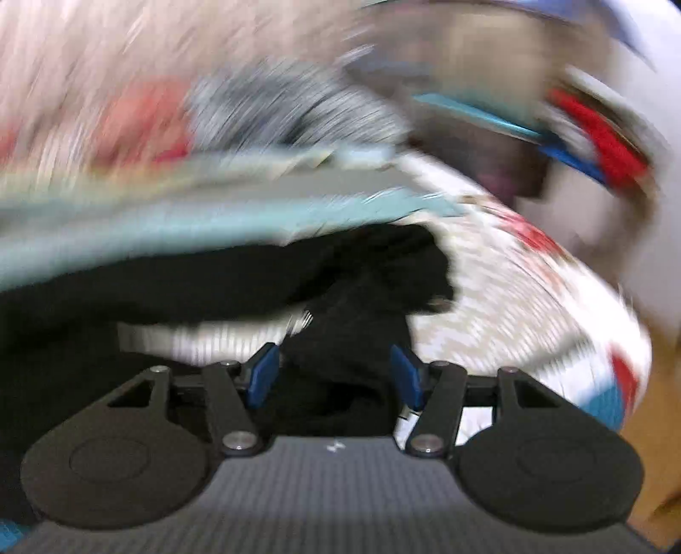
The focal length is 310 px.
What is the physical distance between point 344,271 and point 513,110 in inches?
20.59

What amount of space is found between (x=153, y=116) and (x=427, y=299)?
0.683 m

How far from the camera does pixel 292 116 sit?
69.2 cm

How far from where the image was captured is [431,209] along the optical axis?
1.520 feet

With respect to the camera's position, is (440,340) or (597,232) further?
(597,232)

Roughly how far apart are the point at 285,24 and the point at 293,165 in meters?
0.918

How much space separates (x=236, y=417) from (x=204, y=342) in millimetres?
208

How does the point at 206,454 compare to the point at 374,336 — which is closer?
the point at 206,454

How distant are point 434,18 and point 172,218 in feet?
2.905

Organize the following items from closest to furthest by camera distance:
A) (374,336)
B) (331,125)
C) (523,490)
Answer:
(523,490), (374,336), (331,125)

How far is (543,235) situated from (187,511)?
55.7 centimetres

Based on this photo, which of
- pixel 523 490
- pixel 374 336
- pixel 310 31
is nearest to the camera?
pixel 523 490

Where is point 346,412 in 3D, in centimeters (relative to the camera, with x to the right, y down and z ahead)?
(0.8, 8.4, 18.1)

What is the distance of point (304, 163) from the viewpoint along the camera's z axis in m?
0.631

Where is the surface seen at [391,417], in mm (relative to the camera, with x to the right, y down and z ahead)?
(35, 88, 177)

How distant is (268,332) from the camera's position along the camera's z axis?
0.266 meters

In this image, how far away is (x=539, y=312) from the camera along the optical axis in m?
0.278

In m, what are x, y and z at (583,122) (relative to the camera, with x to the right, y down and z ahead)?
(0.422, -0.256, 0.364)

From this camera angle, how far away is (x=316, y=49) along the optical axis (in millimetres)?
1135

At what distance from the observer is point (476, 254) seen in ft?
1.200

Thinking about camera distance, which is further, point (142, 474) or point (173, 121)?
point (173, 121)

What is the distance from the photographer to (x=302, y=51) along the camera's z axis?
44.30 inches

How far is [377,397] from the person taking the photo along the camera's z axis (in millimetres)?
186
